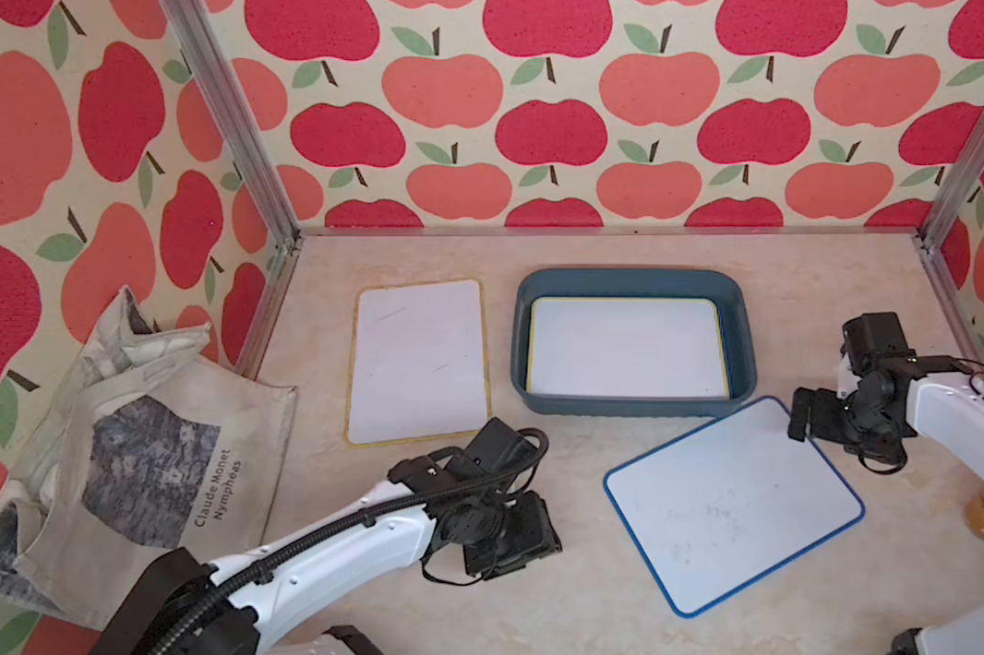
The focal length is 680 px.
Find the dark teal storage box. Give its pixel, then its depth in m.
(611, 343), 1.051 m
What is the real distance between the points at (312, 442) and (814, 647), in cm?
70.9
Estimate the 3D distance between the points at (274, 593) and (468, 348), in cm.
62.9
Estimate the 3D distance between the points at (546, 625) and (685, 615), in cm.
16.9
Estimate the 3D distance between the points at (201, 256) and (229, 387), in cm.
21.4
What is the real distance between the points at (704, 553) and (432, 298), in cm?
58.5
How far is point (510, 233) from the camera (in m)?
1.262
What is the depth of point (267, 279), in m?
1.231
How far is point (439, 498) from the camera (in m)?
0.601
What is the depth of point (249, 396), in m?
0.974
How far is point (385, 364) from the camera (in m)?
1.055
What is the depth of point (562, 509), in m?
0.906
